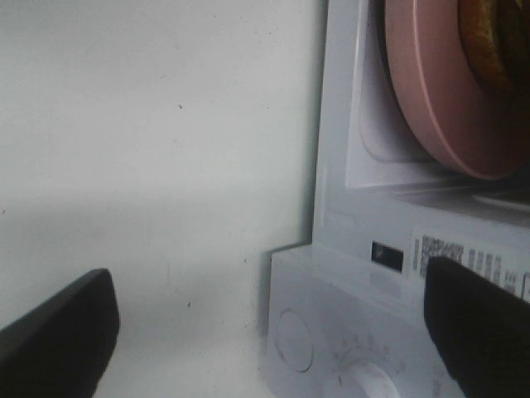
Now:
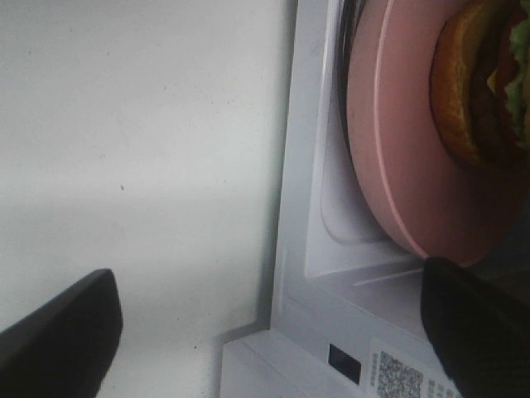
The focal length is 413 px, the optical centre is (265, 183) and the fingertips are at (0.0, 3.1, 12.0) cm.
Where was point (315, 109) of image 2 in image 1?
[354, 30]
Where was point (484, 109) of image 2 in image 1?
[512, 26]
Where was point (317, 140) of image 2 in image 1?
[356, 59]
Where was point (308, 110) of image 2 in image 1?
[347, 33]
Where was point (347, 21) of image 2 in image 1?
out of view
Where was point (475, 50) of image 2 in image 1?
out of view
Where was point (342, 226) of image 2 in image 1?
[379, 146]
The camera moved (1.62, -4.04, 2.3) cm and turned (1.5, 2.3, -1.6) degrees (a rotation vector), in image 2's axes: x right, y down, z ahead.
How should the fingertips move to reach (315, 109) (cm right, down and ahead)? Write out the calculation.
Match in image 1: (354, 30)
Lens distortion: small
With the camera's turn undone = (354, 30) rotated by (-1.5, -2.3, 1.6) degrees = (340, 46)
Disparity in y = 46 - 109 = -63 px
Pixels from centre = 46 - 183 = -137 px
Depth = (focal length * move down - pixels from centre * move ahead) / disparity = (413 * (-4.04) - (-137) * 2.3) / (-63) = (-1668.52 - (-315.1)) / (-63) = -1353.42 / (-63) = 21.5 cm
Right of the camera = (x - centre x) * depth / focal length = (315 - 265) * 21.5 / 413 = 2.6 cm
Down from the camera = (y - centre y) * depth / focal length = (109 - 183) * 21.5 / 413 = -3.9 cm
From the fingertips = (right, down, depth) - fingertips = (2.6, -3.9, 21.5) - (0.0, 3.1, 12.0) = (2.6, -7.0, 9.5) cm
Between the fingers? no
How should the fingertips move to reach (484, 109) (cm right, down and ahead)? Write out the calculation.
Match in image 1: (512, 26)
Lens distortion: small
With the camera's turn undone = (512, 26) rotated by (-1.5, -2.3, 1.6) degrees = (492, 48)
Disparity in y = 48 - 109 = -61 px
Pixels from centre = 48 - 183 = -135 px
Depth = (focal length * move down - pixels from centre * move ahead) / disparity = (413 * (-4.04) - (-135) * 2.3) / (-61) = (-1668.52 - (-310.5)) / (-61) = -1358.02 / (-61) = 22.3 cm
Right of the camera = (x - centre x) * depth / focal length = (484 - 265) * 22.3 / 413 = 11.8 cm
Down from the camera = (y - centre y) * depth / focal length = (109 - 183) * 22.3 / 413 = -4.0 cm
From the fingertips = (right, down, depth) - fingertips = (11.8, -4.0, 22.3) - (0.0, 3.1, 12.0) = (11.8, -7.1, 10.3) cm
Between the fingers? no
